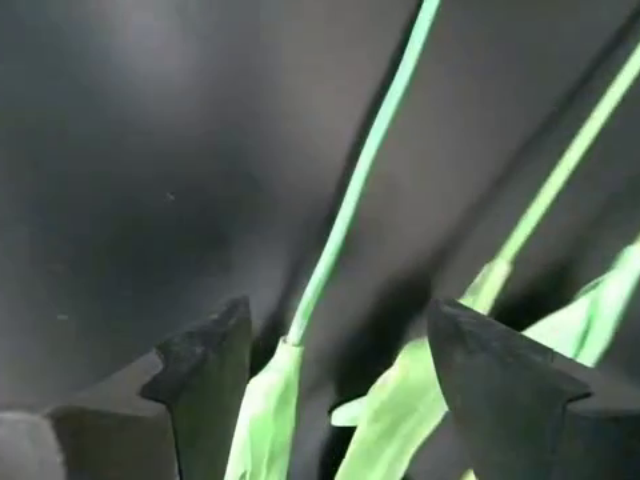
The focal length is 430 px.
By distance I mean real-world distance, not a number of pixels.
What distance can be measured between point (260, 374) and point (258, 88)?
8.7cm

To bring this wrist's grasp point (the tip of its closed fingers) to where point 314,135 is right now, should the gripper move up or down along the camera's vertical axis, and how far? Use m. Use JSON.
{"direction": "up", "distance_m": 0.052}

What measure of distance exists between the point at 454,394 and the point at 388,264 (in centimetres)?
6.2

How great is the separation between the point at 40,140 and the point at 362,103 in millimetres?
92

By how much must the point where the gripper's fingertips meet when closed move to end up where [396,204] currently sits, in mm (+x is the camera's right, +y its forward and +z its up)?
(19, 35, 32)

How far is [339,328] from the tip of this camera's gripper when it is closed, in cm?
4.1

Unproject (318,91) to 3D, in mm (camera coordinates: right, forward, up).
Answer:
(-1, 130, 45)

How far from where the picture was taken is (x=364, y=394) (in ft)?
0.513

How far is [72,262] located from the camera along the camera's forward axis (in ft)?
0.403

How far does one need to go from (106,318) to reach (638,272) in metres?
0.191

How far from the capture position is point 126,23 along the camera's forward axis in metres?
0.114

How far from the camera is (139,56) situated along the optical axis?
11.6cm

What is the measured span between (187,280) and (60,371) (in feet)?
0.158

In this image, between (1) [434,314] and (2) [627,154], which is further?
(2) [627,154]

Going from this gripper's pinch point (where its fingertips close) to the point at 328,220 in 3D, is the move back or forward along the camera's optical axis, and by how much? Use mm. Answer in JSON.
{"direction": "forward", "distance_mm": 30}

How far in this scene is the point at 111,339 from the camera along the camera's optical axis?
0.428 ft

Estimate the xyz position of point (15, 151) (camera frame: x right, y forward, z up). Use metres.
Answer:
(-0.083, 0.113, 0.024)

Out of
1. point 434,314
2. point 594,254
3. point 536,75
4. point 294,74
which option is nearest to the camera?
point 434,314

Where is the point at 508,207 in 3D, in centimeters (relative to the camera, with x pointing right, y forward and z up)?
(6.7, 15.6, 1.2)

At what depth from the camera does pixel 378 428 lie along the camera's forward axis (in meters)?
0.146

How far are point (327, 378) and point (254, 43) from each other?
11.1 centimetres

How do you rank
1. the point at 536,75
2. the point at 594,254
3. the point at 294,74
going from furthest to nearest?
the point at 594,254 > the point at 536,75 > the point at 294,74

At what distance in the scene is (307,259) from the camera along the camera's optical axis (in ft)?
0.461

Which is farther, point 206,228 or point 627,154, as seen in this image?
point 627,154

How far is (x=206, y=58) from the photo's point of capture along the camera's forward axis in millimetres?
120

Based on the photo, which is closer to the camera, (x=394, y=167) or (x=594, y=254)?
(x=394, y=167)

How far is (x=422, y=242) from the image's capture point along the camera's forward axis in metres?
0.150
